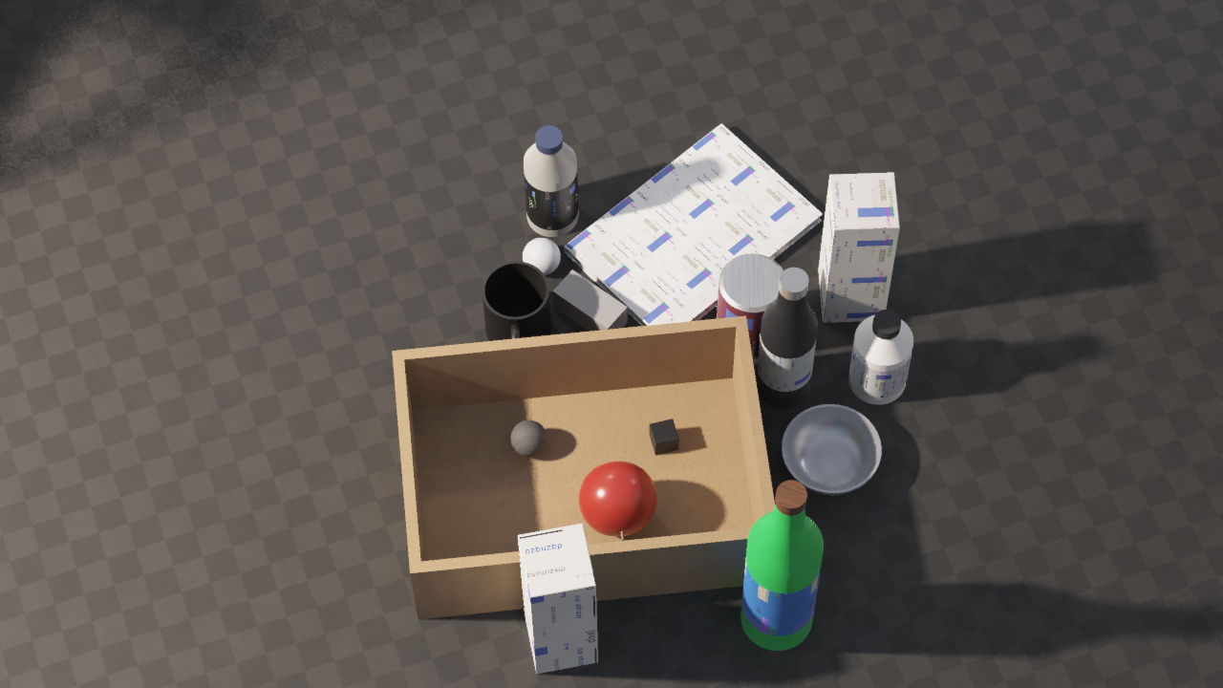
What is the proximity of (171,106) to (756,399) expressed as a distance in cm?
81.8

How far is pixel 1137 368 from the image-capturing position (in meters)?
3.003

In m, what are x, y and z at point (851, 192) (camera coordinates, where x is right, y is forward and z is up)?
(0.255, 2.878, 0.161)

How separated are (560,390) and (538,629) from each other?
34.3 cm

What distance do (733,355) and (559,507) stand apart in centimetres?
25.2

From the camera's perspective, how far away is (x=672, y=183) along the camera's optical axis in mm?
3105

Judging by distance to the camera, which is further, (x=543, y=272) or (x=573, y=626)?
(x=543, y=272)

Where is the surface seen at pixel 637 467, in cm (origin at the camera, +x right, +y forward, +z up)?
(2.8, 286.9, -13.1)

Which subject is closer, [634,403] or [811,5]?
[634,403]

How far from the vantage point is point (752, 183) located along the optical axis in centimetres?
310.5

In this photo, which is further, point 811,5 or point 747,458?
point 811,5

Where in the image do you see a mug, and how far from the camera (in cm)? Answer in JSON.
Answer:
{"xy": [516, 302], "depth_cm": 304.4}

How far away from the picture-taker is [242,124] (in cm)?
316.6

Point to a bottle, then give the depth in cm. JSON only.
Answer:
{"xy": [550, 183], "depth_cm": 299.0}

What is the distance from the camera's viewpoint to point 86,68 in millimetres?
3206

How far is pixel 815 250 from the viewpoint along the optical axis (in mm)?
3079

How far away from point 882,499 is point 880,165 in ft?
1.402

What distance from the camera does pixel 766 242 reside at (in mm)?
3067

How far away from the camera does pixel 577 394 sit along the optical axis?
2989 millimetres
